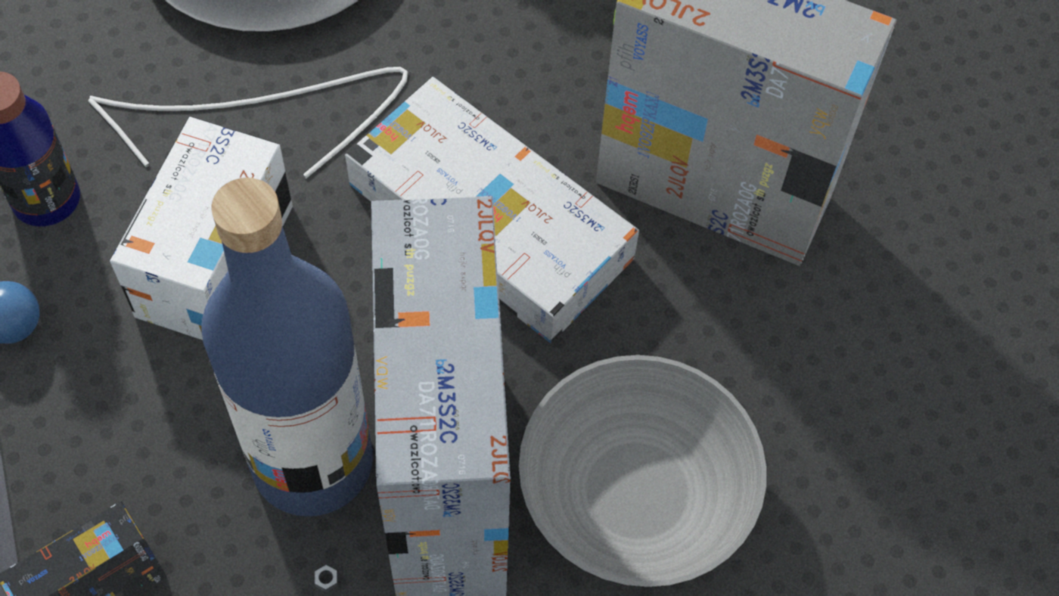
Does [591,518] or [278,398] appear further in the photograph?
[591,518]

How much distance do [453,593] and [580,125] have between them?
35.6cm

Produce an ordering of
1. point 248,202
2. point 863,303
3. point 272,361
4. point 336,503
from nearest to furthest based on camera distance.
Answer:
point 248,202 → point 272,361 → point 336,503 → point 863,303

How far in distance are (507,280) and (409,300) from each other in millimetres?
198

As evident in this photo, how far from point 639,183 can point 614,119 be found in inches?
2.53

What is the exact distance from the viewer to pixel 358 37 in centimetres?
111.5

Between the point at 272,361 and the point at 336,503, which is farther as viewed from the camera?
the point at 336,503

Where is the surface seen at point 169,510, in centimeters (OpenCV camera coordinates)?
(-22.1, 13.0, 94.1)

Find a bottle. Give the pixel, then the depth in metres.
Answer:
(285,360), 0.767 metres

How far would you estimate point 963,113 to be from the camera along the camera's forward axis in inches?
43.12

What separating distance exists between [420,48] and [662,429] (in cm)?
34.2

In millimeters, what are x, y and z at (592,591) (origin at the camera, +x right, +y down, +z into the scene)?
(38, 176, 923)

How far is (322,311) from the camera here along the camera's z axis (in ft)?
2.533

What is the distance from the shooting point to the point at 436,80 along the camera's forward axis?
41.35 inches

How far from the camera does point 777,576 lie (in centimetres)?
93.0

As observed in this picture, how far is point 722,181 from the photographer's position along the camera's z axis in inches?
39.02

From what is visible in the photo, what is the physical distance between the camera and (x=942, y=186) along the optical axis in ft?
3.497

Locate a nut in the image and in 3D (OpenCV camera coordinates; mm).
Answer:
(324, 571), at (-123, 164, 920)

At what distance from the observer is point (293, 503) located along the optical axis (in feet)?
3.028
